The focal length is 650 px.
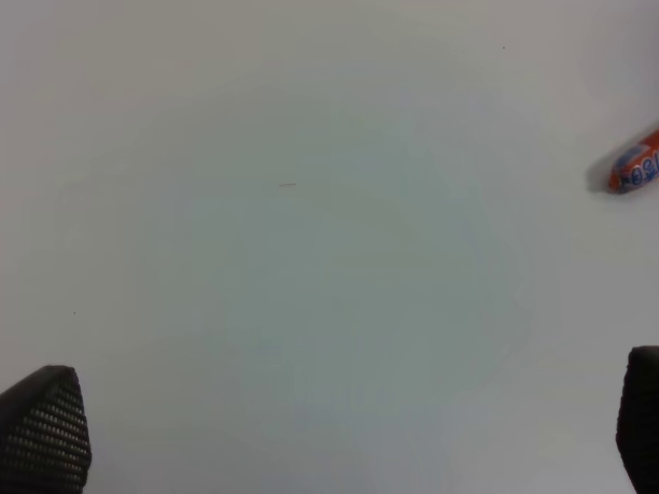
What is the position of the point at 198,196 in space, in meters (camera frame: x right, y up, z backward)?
(-0.089, 0.034, -0.448)

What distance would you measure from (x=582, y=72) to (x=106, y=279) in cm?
39.1

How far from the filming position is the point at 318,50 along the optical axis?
0.53 metres

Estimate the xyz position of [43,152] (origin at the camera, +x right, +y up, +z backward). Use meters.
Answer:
(-0.199, 0.066, -0.463)

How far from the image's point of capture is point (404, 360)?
38.7 centimetres

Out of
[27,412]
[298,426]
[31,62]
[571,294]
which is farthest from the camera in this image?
[31,62]

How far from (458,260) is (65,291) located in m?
0.25

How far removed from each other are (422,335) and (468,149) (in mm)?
156

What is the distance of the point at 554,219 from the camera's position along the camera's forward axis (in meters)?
0.45

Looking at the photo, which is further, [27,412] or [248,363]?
[248,363]

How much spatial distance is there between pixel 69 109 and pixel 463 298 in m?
0.31

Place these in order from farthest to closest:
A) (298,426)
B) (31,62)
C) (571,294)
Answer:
(31,62) > (571,294) > (298,426)

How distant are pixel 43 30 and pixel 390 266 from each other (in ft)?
1.12

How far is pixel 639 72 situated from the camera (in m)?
0.53

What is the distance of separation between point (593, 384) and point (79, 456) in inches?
13.09

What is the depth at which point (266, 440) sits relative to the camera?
0.36 metres

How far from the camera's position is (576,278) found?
422 millimetres

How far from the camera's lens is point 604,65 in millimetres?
530

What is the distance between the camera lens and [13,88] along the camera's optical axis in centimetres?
49.6

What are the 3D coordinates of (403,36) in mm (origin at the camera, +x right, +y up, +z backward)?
(60, 173, -542)

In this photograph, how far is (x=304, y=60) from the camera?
523 millimetres

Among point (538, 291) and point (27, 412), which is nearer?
point (27, 412)

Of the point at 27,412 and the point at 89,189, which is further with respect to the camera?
the point at 89,189
